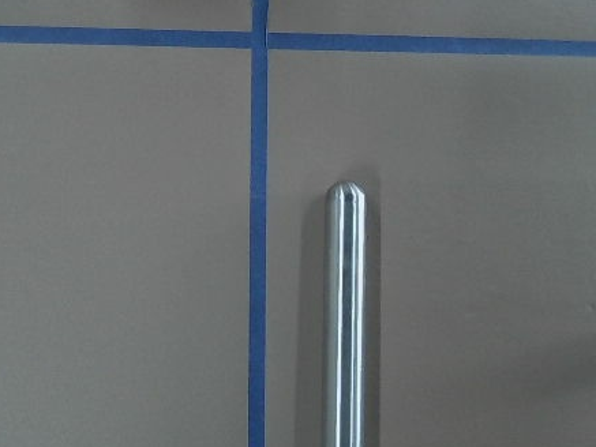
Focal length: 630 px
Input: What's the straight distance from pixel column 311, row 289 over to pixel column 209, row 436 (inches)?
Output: 4.2 inches
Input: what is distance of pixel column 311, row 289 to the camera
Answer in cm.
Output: 38.2 centimeters
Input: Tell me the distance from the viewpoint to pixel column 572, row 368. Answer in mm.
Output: 400 millimeters
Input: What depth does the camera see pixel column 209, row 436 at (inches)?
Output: 14.9 inches
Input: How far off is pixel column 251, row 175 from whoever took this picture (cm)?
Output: 37.6 centimeters
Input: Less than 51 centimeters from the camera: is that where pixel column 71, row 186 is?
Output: Yes
